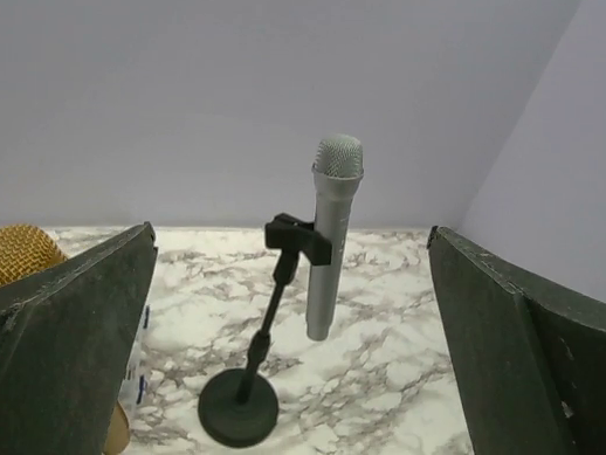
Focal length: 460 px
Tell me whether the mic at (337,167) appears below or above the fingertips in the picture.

In the picture, the mic at (337,167) is above the fingertips.

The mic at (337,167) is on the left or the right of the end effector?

Right, no doubt.

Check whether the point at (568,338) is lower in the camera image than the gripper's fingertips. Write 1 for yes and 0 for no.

1.

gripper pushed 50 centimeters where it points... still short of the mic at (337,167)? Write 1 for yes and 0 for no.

0

